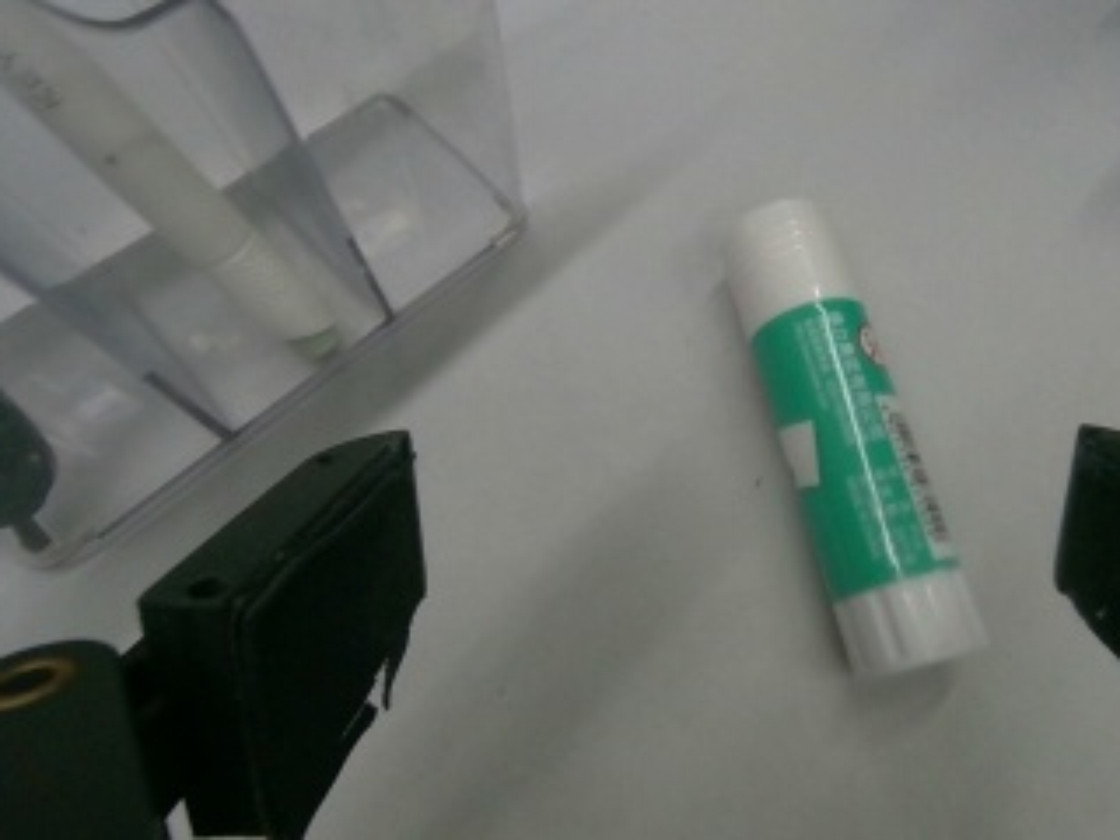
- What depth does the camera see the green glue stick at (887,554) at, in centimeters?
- 13.6 cm
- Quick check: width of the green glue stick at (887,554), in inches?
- 0.9 in
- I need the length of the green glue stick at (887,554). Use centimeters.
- 9.8 cm
